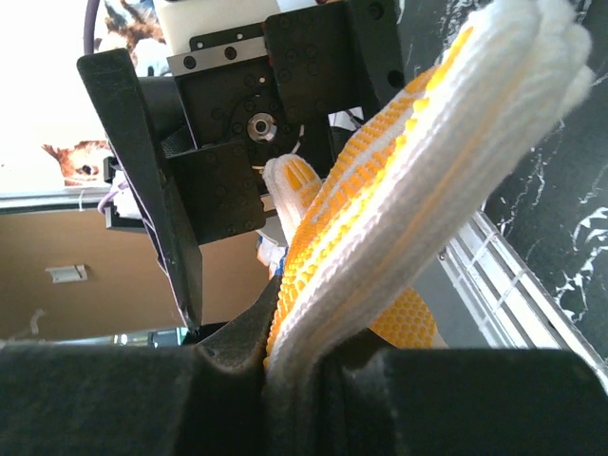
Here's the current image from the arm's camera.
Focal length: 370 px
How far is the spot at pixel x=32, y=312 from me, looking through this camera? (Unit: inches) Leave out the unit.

46.2

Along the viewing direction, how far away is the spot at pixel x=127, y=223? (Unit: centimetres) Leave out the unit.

46.9

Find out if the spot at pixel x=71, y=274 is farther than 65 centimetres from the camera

yes

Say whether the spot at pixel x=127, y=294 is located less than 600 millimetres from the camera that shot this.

no

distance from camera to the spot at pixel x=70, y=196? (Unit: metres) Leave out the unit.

0.739

